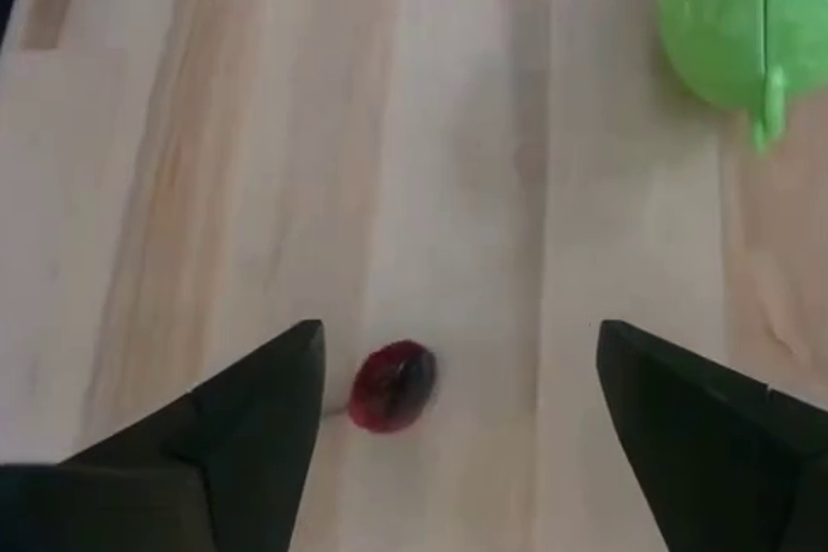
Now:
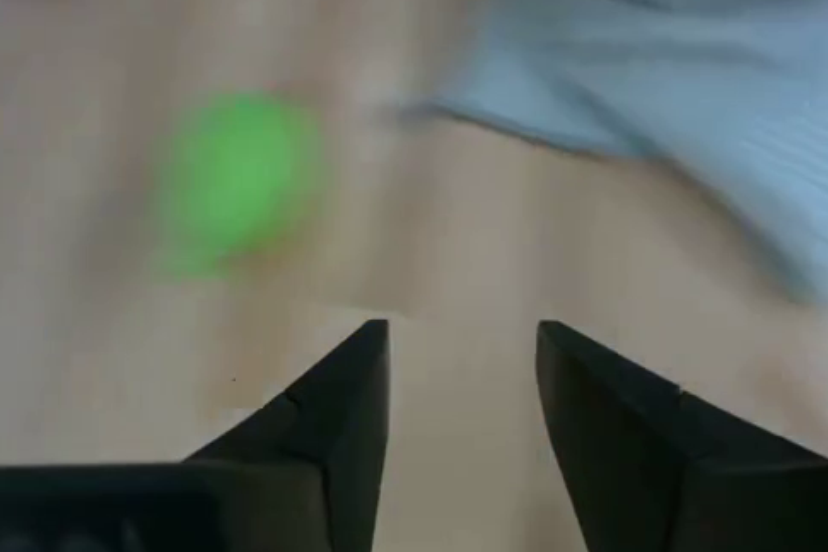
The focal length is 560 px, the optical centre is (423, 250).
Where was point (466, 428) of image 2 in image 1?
out of view
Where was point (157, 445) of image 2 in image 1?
hidden
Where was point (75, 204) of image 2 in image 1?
[495, 70]
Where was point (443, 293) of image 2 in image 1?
out of view
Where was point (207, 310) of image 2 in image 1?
[751, 209]
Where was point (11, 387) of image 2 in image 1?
[470, 347]
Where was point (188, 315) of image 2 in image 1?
[722, 220]
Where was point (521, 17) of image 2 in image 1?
out of view
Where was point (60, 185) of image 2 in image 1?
[465, 47]
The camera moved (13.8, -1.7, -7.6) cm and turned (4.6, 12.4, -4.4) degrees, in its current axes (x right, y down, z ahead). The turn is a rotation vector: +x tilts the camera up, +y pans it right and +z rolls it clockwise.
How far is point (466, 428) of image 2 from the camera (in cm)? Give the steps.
In image 1: out of view, so can't triangulate
Estimated depth ≈ 21.8 cm
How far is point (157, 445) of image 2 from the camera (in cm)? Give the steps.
In image 1: hidden, so can't triangulate
Estimated depth ≈ 20.9 cm
